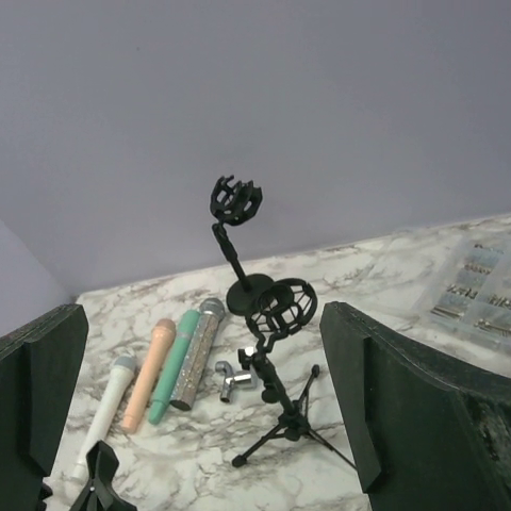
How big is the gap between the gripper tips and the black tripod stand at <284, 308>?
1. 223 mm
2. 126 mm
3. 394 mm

3

